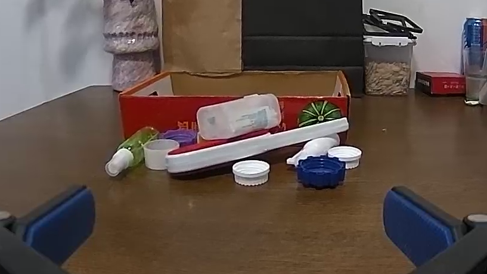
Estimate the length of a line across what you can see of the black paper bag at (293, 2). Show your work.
Physical size ~ 25.1 cm
Edges: (242, 2), (362, 2)
Apparent size = 362 - 242 = 120 px
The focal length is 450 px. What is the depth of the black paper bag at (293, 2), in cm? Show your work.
Distance from the camera = focal length * physical size / apparent size = 450 * 25.1 / 120 = 94.1 cm
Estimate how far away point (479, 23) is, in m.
0.872
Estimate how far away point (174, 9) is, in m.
1.029
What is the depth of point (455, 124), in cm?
66.3
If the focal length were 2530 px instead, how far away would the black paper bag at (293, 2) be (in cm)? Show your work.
Distance from the camera = focal length * physical size / apparent size = 2530 * 25.1 / 120 = 529.2 cm
